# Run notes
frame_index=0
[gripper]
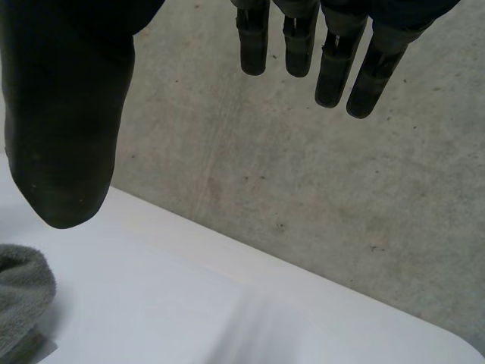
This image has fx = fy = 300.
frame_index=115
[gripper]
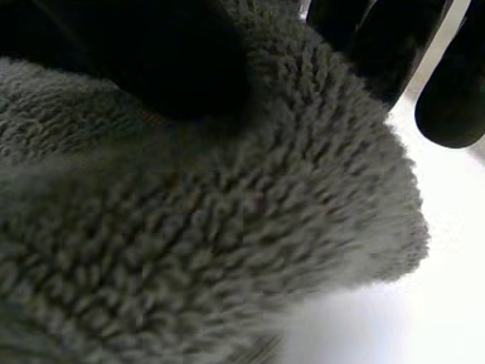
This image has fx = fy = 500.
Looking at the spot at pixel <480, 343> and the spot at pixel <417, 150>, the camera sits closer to the spot at pixel <480, 343>.
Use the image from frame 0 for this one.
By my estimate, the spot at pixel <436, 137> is 22.4 in from the camera.
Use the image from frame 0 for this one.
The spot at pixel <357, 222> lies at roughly 25.0 in from the camera.
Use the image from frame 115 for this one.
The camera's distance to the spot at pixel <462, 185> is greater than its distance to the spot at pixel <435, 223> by 3.6 in.
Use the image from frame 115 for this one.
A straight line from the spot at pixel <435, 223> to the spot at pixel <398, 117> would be 8.3 in long.
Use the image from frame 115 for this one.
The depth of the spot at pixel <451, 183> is 16.8 in.
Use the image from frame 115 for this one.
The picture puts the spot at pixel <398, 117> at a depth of 20.6 in.
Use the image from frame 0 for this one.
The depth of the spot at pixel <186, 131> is 28.5 in.
